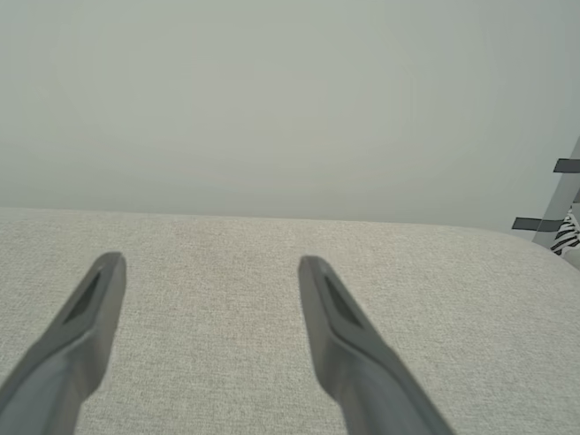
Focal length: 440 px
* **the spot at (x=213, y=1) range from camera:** 53.4 cm
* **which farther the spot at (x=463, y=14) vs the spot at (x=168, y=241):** the spot at (x=463, y=14)
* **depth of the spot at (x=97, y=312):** 8.2 cm
